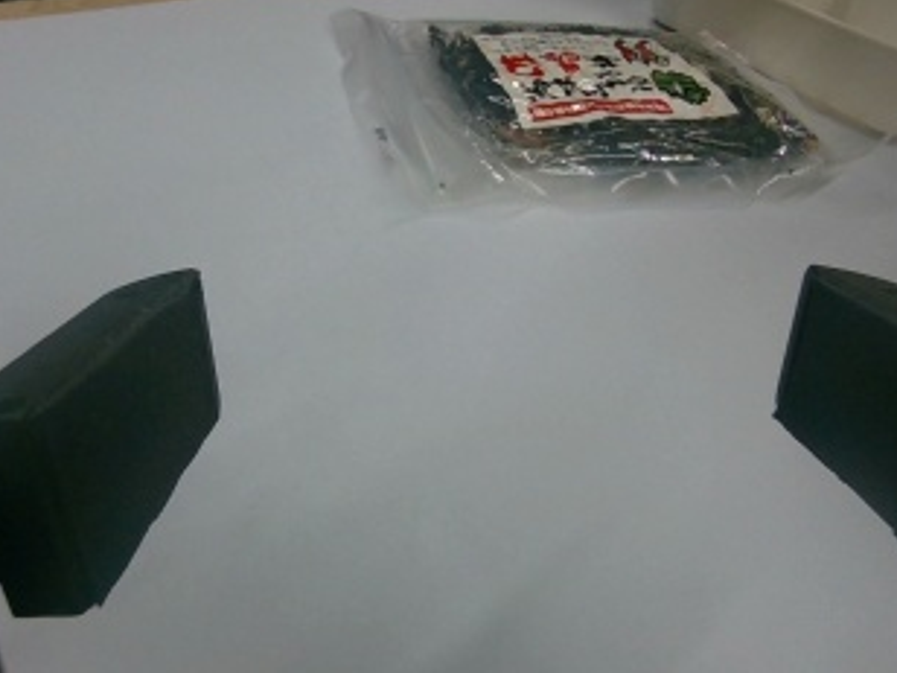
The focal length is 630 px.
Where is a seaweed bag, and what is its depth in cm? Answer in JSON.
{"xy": [563, 112], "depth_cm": 31.7}
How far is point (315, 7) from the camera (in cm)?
41.9
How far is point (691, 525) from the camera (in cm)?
18.9
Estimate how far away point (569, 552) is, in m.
0.176
